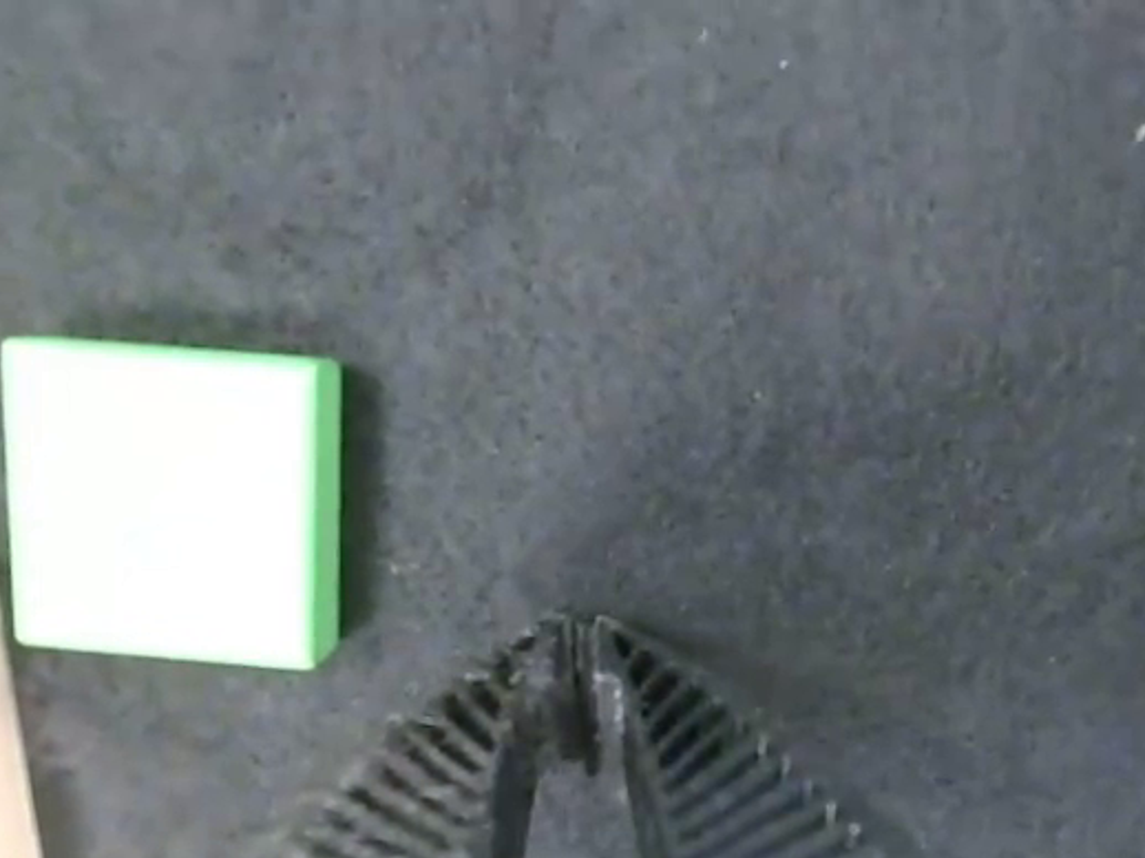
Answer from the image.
Edge to edge, how wide is the green square?
[A] 1.7 cm
[B] 7.9 cm
[C] 3.7 cm
[D] 0.8 cm

[C] 3.7 cm

